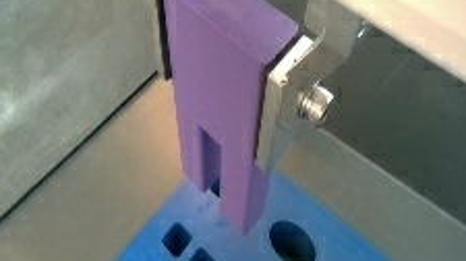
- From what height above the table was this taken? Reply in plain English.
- It's 32.6 cm up.
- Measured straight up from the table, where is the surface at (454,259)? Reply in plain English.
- It's 0.0 cm up.
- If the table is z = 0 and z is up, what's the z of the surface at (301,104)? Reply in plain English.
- Its height is 24.4 cm.
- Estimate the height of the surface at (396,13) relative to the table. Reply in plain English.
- It's 28.4 cm up.
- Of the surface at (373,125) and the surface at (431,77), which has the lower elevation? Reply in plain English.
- It's the surface at (373,125).
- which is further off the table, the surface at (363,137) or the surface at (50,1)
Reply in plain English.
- The surface at (50,1) is higher.
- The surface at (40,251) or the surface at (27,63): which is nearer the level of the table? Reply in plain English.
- The surface at (40,251) is lower.
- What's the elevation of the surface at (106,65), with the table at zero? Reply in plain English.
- Its height is 3.5 cm.
